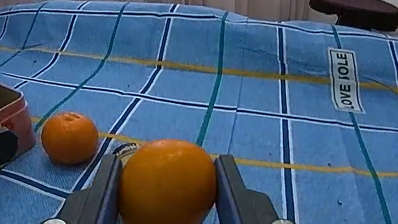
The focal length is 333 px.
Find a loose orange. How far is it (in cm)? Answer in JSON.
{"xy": [71, 137], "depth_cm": 25.0}
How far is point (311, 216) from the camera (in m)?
0.20
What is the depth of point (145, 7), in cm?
48.6
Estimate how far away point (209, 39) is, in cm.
42.6
